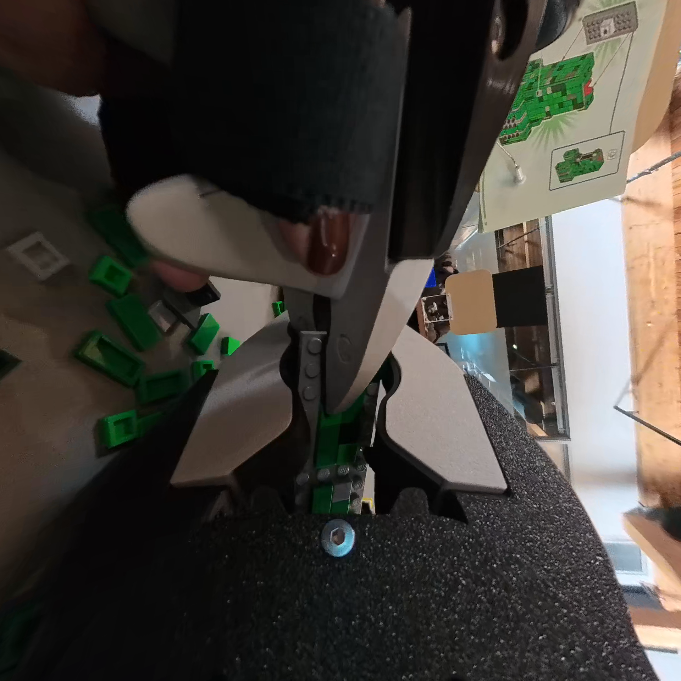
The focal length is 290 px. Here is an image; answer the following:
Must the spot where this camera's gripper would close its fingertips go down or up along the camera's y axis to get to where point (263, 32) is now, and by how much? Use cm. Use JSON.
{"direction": "up", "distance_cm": 2.7}

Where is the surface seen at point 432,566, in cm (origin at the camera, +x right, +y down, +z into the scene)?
(1.5, 3.6, 4.6)

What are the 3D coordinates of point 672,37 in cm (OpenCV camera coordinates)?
(32.7, -29.9, 28.2)

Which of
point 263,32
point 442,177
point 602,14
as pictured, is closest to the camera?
point 263,32

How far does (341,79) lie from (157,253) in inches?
1.53

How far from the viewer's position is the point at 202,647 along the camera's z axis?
3.8 cm

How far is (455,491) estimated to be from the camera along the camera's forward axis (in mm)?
61

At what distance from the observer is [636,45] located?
27.8 cm

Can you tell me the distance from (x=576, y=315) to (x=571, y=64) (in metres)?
3.944

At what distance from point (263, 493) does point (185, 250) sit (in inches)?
1.95

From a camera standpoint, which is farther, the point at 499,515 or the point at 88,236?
the point at 88,236

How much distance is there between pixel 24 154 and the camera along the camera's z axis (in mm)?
66

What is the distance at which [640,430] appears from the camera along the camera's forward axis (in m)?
3.258

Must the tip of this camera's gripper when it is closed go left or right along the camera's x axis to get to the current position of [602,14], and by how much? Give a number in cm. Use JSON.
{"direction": "right", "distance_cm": 24.1}

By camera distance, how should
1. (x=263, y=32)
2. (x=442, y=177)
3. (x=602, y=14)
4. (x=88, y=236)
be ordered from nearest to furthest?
1. (x=263, y=32)
2. (x=442, y=177)
3. (x=88, y=236)
4. (x=602, y=14)

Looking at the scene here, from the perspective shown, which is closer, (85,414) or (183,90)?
(183,90)

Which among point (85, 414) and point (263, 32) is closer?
point (263, 32)

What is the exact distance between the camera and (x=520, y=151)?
310 mm

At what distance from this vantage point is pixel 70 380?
0.069m

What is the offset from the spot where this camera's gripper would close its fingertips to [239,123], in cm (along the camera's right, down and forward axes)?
(-1.4, -1.9, -10.5)

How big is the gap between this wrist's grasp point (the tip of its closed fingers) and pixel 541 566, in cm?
11.1

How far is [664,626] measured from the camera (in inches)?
93.63

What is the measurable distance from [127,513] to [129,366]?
0.136 ft

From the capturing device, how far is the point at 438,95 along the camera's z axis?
0.163ft

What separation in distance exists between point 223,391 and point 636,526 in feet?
16.898

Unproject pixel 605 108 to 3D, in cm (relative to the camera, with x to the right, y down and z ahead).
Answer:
(27.9, -24.5, 30.1)

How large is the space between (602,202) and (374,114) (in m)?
4.384
